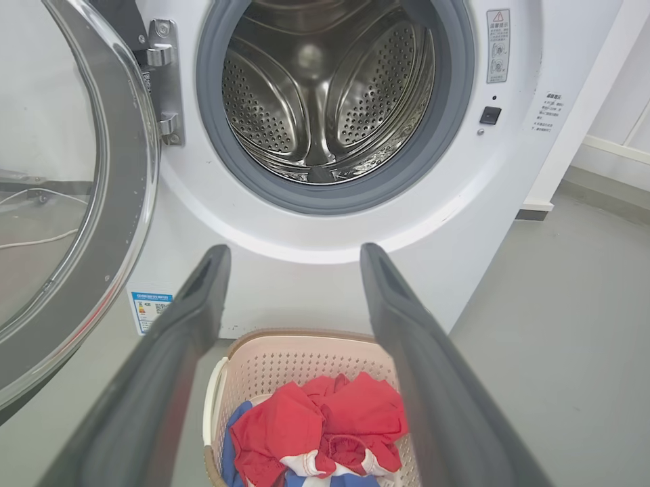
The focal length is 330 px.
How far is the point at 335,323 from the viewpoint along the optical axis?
2.072 ft

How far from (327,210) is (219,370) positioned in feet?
0.887

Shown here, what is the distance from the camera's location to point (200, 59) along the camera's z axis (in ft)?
1.208

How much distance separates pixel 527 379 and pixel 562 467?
171mm

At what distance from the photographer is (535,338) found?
81.0 cm

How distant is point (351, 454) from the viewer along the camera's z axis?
433 mm

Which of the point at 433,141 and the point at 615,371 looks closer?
the point at 433,141

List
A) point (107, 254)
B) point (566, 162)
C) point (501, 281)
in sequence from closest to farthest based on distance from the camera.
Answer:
point (107, 254) → point (501, 281) → point (566, 162)

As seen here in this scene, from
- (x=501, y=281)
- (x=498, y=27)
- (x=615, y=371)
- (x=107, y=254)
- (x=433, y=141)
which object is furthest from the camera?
(x=501, y=281)

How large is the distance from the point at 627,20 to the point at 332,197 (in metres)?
1.107

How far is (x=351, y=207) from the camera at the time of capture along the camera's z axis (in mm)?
506

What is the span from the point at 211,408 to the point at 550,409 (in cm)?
64.6

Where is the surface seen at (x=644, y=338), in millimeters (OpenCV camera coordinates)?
(802, 239, 852)

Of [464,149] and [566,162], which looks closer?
[464,149]

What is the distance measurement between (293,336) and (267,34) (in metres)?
0.607

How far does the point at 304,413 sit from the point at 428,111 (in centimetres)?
44.6

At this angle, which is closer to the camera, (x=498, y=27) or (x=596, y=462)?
(x=498, y=27)

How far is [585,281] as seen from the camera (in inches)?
40.31

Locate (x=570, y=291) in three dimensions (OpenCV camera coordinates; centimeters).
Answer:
(69.7, 13.6, 97.6)

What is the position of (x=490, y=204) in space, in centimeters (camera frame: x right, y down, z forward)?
(24.5, -5.8, 50.5)

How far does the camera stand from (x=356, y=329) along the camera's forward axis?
64.9 cm

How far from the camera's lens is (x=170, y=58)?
0.362m

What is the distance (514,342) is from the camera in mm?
789
